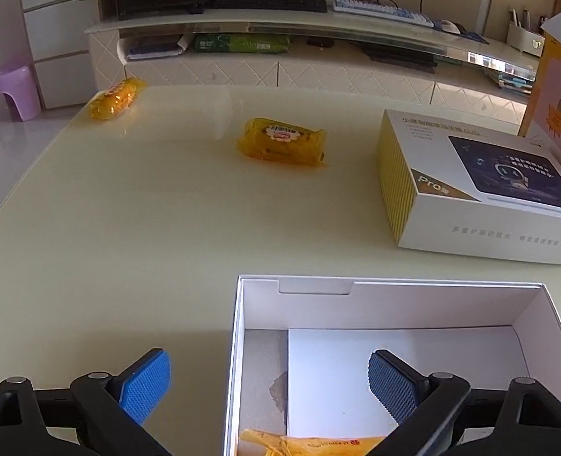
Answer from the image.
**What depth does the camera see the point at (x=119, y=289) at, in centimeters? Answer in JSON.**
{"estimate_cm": 31.2}

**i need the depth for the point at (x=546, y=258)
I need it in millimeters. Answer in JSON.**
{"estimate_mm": 354}

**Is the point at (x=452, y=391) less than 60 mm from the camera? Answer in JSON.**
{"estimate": false}

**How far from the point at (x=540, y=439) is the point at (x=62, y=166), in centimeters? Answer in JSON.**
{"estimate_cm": 54.0}

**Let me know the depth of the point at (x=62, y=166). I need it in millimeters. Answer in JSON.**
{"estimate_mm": 449}

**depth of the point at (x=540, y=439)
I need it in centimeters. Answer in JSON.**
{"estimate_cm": 5.5}

